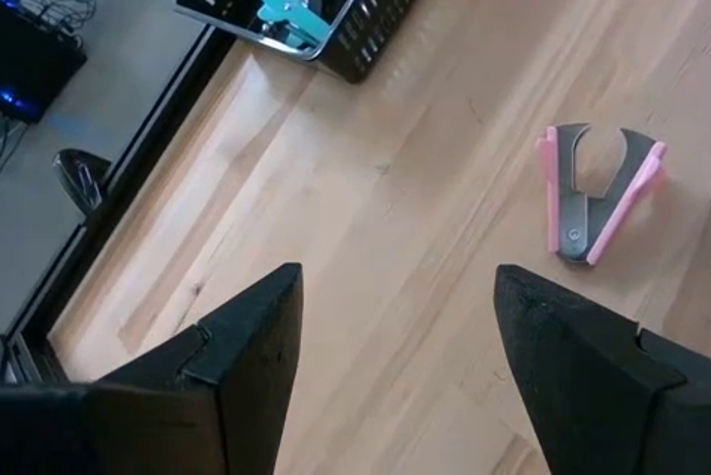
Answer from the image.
With fingertips that can travel 20 centimeters in a straight line, would the gripper manage to reach the teal staple remover at column 291, row 9? Answer in JSON.
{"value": false}
Looking at the picture, is the pink staple remover at column 597, row 191 to the right or to the left of the fingertips? Answer in JSON.
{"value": "right"}
In image coordinates, is the black basket at column 367, row 26 located right or left of the pink staple remover at column 597, row 191? Answer in JSON.
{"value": "left"}
can you tell me if the teal staple remover at column 291, row 9 is down or up from the pink staple remover at column 597, row 191 in the picture? Answer in JSON.
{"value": "up"}
